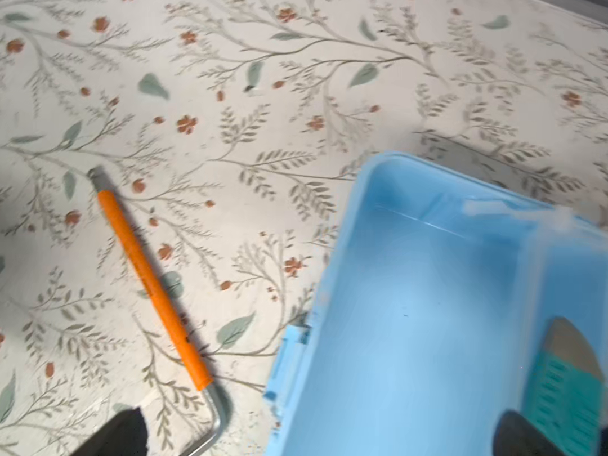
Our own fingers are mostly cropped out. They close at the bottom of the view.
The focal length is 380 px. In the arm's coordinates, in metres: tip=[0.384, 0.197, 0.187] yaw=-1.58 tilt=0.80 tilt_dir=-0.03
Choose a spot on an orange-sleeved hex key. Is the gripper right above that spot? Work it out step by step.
Orange-sleeved hex key: at (205, 385)
Spot straight below the gripper: (310, 385)
Gap right in the picture ≈ -0.070 m
Gap up in the picture ≈ 0.000 m
Picture right, in the arm's axes = (cos(yaw), sin(yaw)) = (cos(-1.58), sin(-1.58)) = (-0.009, -1.000)
Picture up, in the arm's axes = (-sin(yaw), cos(yaw)) = (1.000, -0.009)
Move = gap right × picture right + gap up × picture up = -0.070 × (-0.009, -1.000) + 0.000 × (1.000, -0.009) = (0.001, 0.070) m
Goal = tip + move = (0.384, 0.197) + (0.001, 0.070) = (0.385, 0.267) m
Length of the move = √(0.001² + 0.070²) = 0.070 m
Lined up (within 0.02 m)? 0.070 ≥ 0.02, so no
